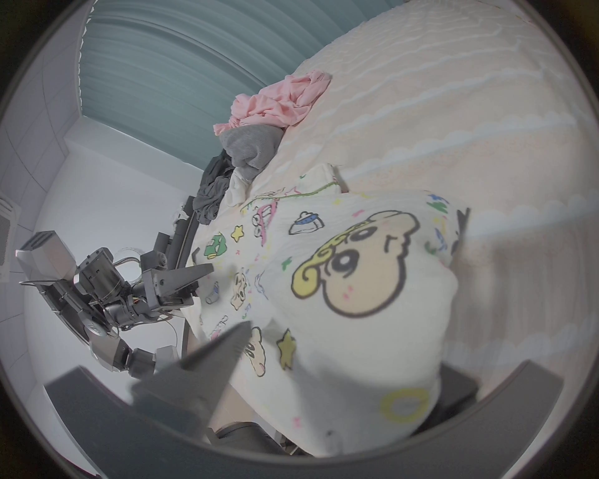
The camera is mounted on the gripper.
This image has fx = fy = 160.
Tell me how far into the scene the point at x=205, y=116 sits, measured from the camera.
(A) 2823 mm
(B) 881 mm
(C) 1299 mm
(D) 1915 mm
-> C
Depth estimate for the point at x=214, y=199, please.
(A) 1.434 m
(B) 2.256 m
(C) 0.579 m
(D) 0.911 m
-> C
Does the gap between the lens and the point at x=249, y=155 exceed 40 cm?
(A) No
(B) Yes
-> A
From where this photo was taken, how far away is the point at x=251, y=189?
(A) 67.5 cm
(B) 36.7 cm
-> B
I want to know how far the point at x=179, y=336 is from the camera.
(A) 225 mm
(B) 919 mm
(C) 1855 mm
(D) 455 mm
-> C
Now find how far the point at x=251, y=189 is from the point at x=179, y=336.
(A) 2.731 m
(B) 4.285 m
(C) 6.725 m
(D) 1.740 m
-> A
